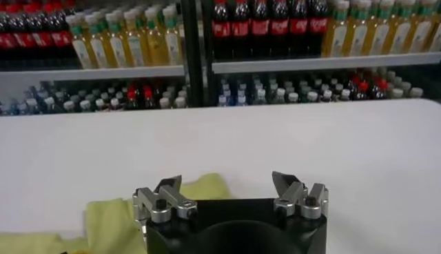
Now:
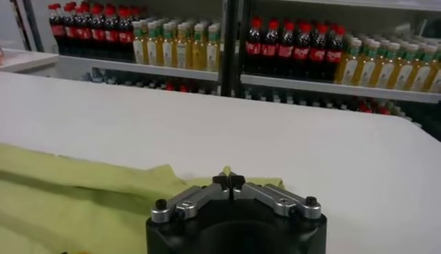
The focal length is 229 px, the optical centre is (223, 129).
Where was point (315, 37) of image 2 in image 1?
[294, 5]
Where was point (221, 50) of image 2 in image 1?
[181, 36]
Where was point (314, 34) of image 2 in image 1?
[291, 1]
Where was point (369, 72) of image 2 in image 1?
[361, 38]
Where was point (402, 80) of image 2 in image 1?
[399, 42]
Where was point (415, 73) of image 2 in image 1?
[413, 31]
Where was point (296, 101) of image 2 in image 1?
[281, 83]
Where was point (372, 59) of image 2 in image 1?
[363, 22]
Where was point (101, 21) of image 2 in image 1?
[25, 21]
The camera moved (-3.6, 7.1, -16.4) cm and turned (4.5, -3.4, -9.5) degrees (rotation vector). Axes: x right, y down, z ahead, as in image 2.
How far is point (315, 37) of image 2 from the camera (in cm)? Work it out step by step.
In image 1: (294, 5)
Lens distortion: small
Without the rotation = (294, 5) rotated by (-4.5, 3.4, 9.5) degrees = (324, 39)
Disparity in x = 324 - 315 = 9 px, too small to triangulate
Depth ~ 97.7 cm
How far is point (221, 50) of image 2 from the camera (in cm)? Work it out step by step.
In image 1: (181, 36)
Lens distortion: small
Without the rotation = (181, 36) rotated by (-4.5, 3.4, 9.5) degrees = (210, 53)
Disparity in x = 210 - 221 = -11 px
Pixels from centre = 210 - 223 = -13 px
Depth = (focal length * move right - pixels from centre * move ahead) / disparity = (229 * (-3.6) - (-13) * (-16.4)) / (-11) = (-824.4 - 213.2) / (-11) = -1037.6 / (-11) = 94.3 cm
